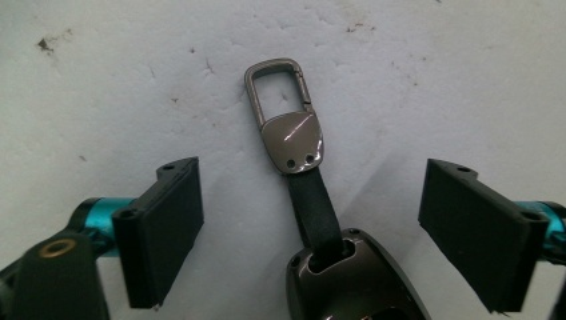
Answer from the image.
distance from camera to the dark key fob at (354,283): 84 mm.
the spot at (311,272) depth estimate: 87 mm.
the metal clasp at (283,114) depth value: 108 mm.
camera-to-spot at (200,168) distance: 103 mm.
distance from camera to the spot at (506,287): 61 mm.
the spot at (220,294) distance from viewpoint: 99 mm.
